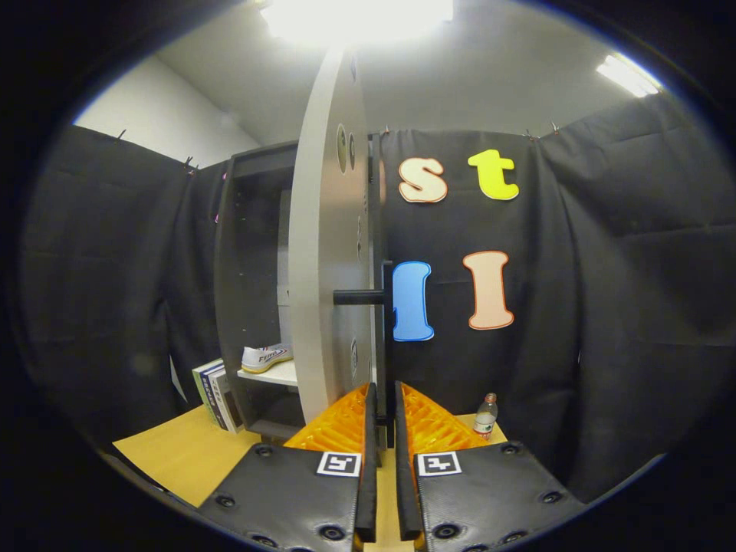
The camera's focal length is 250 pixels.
[INFO] further back: point (x=542, y=376) or the shelf at pixel (x=272, y=375): point (x=542, y=376)
[INFO] greater camera distance (point (x=271, y=425), point (x=543, y=215)): point (x=543, y=215)
[INFO] point (x=518, y=167) z distance from camera (m): 0.732
[INFO] point (x=553, y=241) depth (m): 0.676
